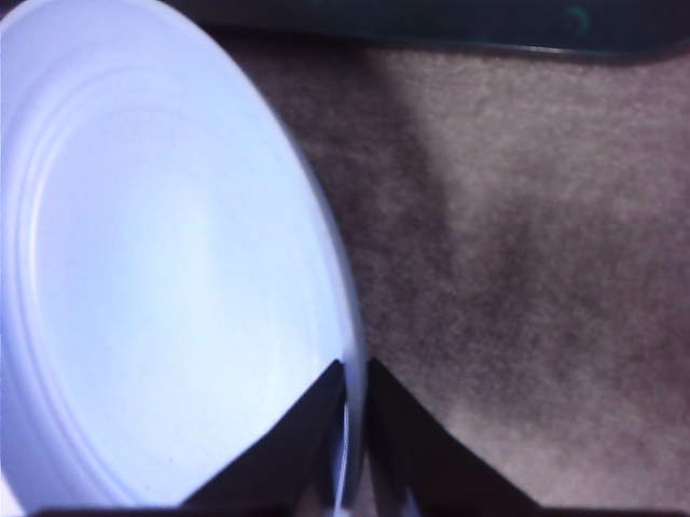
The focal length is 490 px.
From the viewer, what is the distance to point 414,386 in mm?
128

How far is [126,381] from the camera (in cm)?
18.1

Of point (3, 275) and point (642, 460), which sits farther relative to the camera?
point (3, 275)

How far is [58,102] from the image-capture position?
16.1 cm

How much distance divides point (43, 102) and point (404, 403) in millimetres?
153

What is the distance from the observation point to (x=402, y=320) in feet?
0.418

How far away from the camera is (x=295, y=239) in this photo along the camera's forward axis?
0.417 feet

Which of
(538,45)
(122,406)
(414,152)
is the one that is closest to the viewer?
(538,45)

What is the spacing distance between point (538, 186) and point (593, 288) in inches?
0.97

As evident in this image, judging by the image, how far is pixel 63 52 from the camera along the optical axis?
0.147m

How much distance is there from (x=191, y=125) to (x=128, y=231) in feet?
0.165

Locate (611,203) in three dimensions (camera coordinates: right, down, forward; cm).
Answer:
(5.3, -1.1, 10.0)

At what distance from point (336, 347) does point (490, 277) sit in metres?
0.042

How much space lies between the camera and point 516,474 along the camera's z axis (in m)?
0.118

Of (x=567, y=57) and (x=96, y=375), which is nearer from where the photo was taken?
(x=567, y=57)

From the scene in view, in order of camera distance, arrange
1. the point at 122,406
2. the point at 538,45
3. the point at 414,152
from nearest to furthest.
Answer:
the point at 538,45 < the point at 414,152 < the point at 122,406

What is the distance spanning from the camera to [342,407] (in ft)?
0.325

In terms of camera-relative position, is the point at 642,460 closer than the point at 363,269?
Yes

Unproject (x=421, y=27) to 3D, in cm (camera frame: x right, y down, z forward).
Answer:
(1.5, -5.1, 10.9)

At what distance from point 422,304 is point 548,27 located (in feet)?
0.219

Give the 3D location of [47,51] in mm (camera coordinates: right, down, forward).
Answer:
(-93, -62, 147)

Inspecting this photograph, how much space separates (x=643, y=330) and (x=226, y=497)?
86mm

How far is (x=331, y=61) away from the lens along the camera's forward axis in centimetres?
12.7
